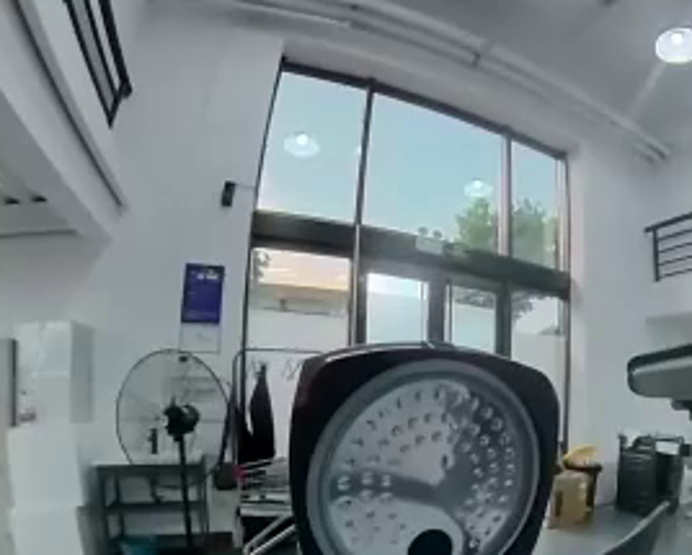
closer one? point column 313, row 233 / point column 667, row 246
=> point column 313, row 233
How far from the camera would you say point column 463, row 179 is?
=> 4.47 m
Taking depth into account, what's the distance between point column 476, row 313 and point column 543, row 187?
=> 2.06 m
